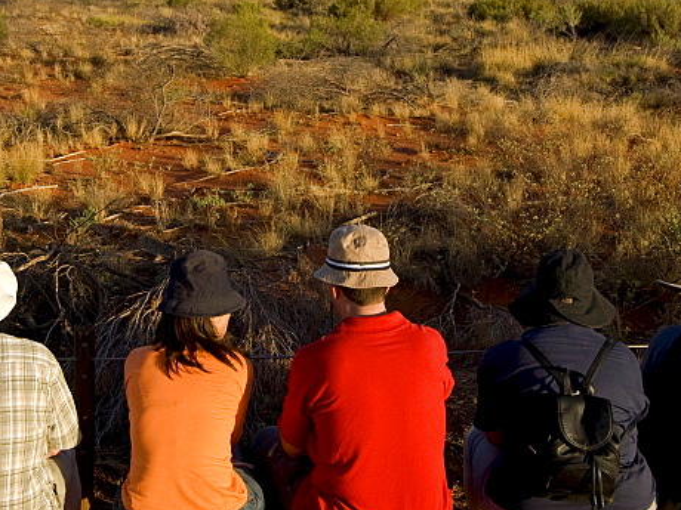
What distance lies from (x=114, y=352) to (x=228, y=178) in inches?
148

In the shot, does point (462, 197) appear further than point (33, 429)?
Yes

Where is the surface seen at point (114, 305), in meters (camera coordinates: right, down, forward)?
(-1.29, 0.29, 5.01)

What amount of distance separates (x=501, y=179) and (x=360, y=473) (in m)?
5.54

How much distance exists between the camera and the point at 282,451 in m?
3.28

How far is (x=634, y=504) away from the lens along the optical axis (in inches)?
116

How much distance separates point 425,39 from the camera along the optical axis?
15.9 meters

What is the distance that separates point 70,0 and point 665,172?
60.7ft

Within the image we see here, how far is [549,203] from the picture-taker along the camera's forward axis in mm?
6845

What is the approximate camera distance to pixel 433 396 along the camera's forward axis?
9.24 ft

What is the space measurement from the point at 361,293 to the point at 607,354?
77 cm

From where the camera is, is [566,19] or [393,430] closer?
[393,430]

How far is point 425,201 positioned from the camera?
23.1 ft

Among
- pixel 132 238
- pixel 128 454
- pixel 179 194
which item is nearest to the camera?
pixel 128 454

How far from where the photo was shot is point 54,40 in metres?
14.7

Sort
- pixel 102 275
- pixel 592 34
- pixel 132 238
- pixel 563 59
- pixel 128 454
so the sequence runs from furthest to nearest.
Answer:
pixel 592 34
pixel 563 59
pixel 132 238
pixel 102 275
pixel 128 454

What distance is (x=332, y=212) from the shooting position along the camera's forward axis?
695cm

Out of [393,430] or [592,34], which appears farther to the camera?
[592,34]

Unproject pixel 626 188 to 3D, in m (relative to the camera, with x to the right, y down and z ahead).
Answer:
(2.25, -0.53, 7.27)

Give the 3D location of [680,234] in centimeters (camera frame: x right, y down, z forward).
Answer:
(221, -14, 606)

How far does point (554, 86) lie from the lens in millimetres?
11632

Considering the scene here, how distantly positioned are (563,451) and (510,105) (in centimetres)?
862

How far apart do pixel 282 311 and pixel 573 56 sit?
33.3 feet
